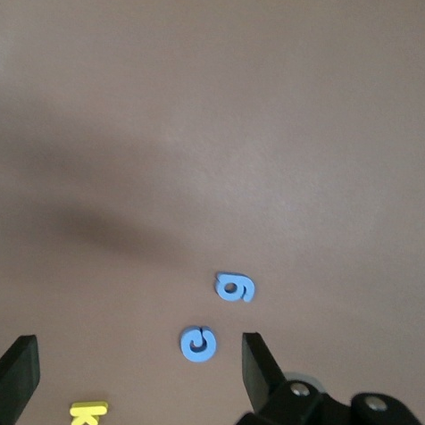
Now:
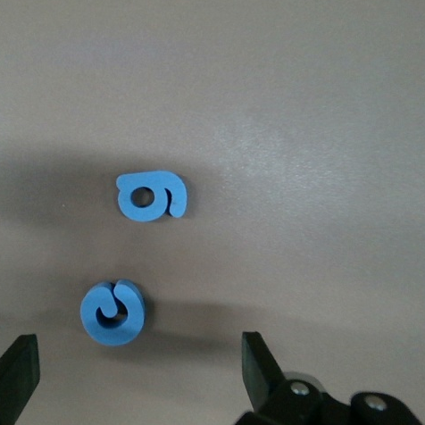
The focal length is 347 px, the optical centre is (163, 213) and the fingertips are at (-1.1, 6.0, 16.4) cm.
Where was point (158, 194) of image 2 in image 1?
[239, 288]
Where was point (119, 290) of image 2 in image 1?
[205, 333]
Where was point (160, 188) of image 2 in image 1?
[241, 285]
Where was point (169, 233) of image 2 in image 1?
[239, 308]
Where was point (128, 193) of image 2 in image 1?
[223, 284]
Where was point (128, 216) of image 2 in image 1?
[220, 296]
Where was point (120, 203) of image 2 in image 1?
[218, 288]
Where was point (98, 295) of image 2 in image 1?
[194, 333]
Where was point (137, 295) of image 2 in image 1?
[216, 338]
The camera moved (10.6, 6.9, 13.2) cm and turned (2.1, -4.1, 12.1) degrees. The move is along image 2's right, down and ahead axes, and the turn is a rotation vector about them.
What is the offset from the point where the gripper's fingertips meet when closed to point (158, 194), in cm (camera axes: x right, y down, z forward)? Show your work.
Match in image 1: (239, 288)
Lens distortion: small
Corrected for the turn = (239, 288) rotated by (-2.1, 4.1, -12.1) degrees = (282, 282)
Parallax in x = 282 - 158 = 124 px
Pixels from centre = 282 - 163 = 119 px
Depth = (focal length · move right - pixels from centre · move ahead) / parallax = (347 · 10.6 - 119 · 13.2) / 124 = (3678.2 - 1570.8) / 124 = 2107.4 / 124 = 17.0 cm
Right of the camera = (x - centre x) · depth / focal length = (158 - 163) · 17.0 / 347 = -0.2 cm
Down from the camera = (y - centre y) · depth / focal length = (194 - 213) · 17.0 / 347 = -0.9 cm
Offset = (right, down, depth) - fingertips = (-0.2, -0.9, 17.0) - (-1.1, 6.0, 16.4) = (0.9, -6.9, 0.6) cm
Between the fingers? no
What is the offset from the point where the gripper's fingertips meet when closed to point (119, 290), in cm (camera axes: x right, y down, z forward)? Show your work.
Match in image 1: (205, 333)
Lens distortion: small
Corrected for the turn = (205, 333) rotated by (-2.1, 4.1, -12.1) degrees = (257, 335)
Parallax in x = 257 - 119 = 138 px
Pixels from centre = 257 - 163 = 94 px
Depth = (focal length · move right - pixels from centre · move ahead) / parallax = (347 · 10.6 - 94 · 13.2) / 138 = (3678.2 - 1240.8) / 138 = 2437.4 / 138 = 17.7 cm
Right of the camera = (x - centre x) · depth / focal length = (119 - 163) · 17.7 / 347 = -2.2 cm
Down from the camera = (y - centre y) · depth / focal length = (290 - 213) · 17.7 / 347 = 3.9 cm
Offset = (right, down, depth) - fingertips = (-2.2, 3.9, 17.7) - (-1.1, 6.0, 16.4) = (-1.1, -2.1, 1.3) cm
Between the fingers? no
